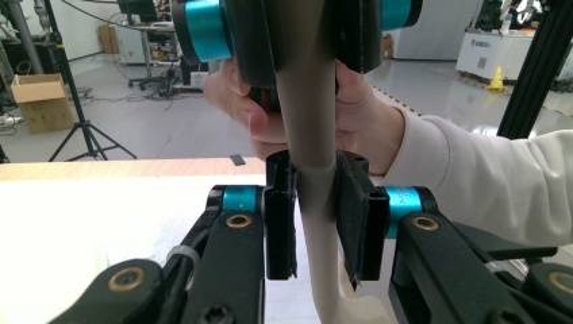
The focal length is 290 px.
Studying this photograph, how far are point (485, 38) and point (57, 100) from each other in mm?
4612

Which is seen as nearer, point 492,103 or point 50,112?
point 50,112

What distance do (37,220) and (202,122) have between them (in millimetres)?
2342

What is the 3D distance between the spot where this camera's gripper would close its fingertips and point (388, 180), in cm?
16.8

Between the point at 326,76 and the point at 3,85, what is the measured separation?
3541 millimetres

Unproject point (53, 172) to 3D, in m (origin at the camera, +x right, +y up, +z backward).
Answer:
(-0.418, -0.018, -0.520)

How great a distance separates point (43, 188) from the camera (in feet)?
1.497

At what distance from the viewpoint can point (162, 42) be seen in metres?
4.093

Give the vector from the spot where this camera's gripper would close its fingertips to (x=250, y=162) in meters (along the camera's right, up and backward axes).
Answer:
(-0.081, 0.006, -0.472)

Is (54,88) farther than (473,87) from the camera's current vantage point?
No

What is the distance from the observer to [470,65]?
388.8 cm

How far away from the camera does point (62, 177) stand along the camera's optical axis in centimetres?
50.1

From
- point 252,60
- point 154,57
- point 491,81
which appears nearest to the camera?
point 252,60

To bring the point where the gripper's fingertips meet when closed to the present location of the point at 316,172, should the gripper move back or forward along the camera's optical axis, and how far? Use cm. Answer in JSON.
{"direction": "back", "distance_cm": 2.5}

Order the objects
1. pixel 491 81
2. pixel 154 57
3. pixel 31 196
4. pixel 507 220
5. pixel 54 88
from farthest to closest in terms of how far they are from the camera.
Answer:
pixel 154 57
pixel 491 81
pixel 54 88
pixel 31 196
pixel 507 220

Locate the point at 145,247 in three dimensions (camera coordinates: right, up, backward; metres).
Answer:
(-0.171, -0.104, -0.353)

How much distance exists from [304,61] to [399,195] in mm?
45

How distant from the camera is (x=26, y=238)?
344 mm

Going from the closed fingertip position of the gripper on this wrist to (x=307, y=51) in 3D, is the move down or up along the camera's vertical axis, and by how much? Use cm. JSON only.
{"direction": "up", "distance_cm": 3.8}

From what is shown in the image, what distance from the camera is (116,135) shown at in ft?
7.558

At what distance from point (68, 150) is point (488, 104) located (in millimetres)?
3884

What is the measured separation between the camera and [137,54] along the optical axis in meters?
4.175

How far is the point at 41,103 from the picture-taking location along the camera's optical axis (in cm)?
218.2

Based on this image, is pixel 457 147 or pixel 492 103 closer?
pixel 457 147

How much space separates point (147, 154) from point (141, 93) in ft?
5.520

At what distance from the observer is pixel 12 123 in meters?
2.345

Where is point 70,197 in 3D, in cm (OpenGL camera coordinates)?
(-32.3, -5.4, -43.6)
